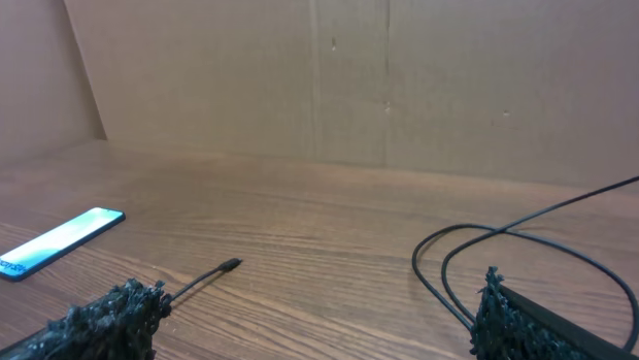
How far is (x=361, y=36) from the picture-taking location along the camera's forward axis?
578 mm

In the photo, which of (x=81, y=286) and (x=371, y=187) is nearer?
(x=81, y=286)

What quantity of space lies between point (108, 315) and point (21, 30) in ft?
3.566

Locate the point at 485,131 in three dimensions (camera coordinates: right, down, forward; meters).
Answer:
(0.279, -0.081, 0.557)

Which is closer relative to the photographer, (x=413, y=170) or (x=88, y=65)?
(x=413, y=170)

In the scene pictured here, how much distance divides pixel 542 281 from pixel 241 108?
0.622 meters

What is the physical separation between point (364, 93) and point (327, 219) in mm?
258

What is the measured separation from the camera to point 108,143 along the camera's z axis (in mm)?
940

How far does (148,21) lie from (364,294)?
75.6 cm

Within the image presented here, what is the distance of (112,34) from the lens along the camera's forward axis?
80.8 centimetres

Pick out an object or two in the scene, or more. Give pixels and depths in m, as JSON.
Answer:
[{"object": "cardboard wall", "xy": [385, 76], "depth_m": 0.588}]

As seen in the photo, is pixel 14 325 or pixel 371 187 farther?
pixel 371 187

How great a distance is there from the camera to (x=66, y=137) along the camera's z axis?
0.945m

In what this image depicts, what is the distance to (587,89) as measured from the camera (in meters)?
0.479

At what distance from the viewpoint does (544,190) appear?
525 mm

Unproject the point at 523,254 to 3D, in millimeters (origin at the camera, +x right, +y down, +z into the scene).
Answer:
(240, 88, 391)

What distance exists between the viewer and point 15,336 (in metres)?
0.336

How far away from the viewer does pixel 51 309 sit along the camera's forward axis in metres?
0.366
